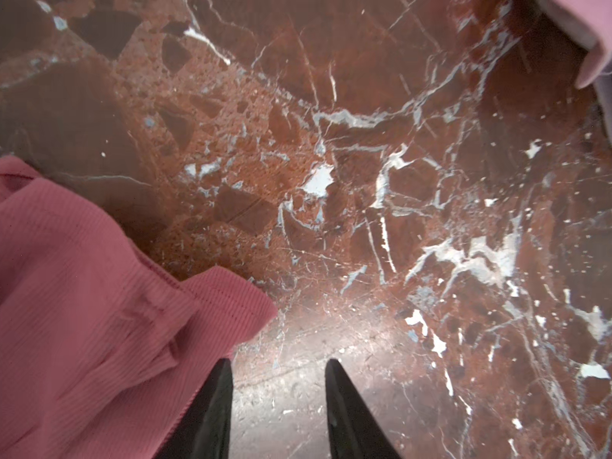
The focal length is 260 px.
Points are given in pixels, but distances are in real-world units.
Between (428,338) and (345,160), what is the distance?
0.383 ft

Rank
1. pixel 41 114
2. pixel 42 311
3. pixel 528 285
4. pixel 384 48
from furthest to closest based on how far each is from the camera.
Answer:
1. pixel 528 285
2. pixel 384 48
3. pixel 41 114
4. pixel 42 311

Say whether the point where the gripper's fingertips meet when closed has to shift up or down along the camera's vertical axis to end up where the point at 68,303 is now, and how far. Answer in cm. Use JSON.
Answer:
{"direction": "up", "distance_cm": 2.6}

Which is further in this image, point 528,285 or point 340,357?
point 528,285

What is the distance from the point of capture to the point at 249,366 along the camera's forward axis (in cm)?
14.0

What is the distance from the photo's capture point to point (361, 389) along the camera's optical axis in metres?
0.158

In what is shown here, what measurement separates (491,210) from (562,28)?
13.2 centimetres

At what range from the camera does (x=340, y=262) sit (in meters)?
0.155

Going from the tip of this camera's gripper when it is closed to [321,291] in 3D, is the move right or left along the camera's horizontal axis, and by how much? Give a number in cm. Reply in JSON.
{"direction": "right", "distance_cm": 1.8}

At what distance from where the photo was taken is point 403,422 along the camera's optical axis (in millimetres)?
166

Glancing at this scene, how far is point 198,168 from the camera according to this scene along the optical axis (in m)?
0.133

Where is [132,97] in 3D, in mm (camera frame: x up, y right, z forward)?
(63, -89, 124)

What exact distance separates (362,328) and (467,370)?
0.080 meters

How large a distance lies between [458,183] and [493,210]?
32 mm

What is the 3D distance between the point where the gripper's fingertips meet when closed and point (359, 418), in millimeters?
35

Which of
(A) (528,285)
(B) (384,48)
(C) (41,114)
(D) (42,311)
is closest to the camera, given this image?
(D) (42,311)

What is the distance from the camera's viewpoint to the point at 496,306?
7.30 inches

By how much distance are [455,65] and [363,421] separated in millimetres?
199

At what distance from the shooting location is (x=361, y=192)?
15.8 cm

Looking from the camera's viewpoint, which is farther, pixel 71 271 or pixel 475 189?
pixel 475 189

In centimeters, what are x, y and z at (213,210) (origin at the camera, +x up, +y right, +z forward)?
(0.9, -5.0, 13.5)

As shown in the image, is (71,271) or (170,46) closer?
(71,271)

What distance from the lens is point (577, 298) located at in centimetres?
20.5

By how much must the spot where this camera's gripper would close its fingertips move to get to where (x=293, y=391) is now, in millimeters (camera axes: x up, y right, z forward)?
(-35, 2, 53)

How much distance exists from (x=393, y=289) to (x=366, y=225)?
41 mm

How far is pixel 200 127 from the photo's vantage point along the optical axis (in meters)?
0.133

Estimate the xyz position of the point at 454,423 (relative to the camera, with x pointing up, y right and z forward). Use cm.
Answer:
(-11.7, 9.5, 17.6)
